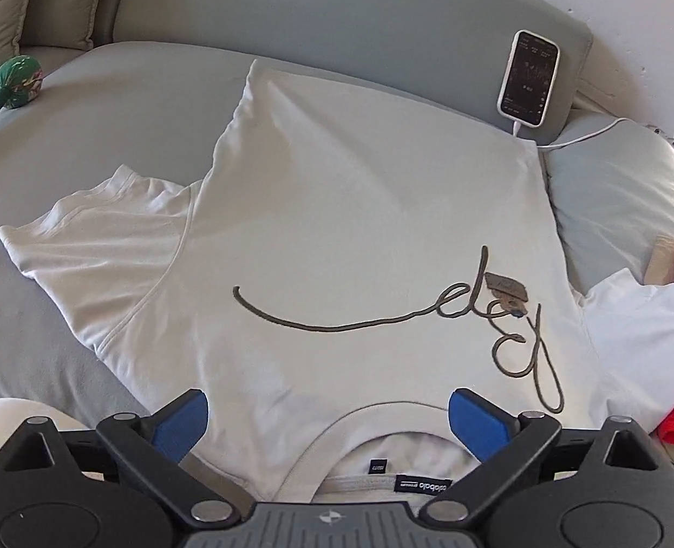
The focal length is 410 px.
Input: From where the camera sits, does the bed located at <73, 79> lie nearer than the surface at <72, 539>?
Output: No
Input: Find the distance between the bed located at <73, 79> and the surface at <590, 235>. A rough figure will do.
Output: Approx. 75 centimetres
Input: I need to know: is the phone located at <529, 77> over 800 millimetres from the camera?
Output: No
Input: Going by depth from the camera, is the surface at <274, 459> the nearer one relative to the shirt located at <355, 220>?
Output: Yes
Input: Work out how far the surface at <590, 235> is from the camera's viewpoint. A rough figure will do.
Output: Approx. 43 centimetres
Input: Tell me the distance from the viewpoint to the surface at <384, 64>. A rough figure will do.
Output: Approx. 60 centimetres
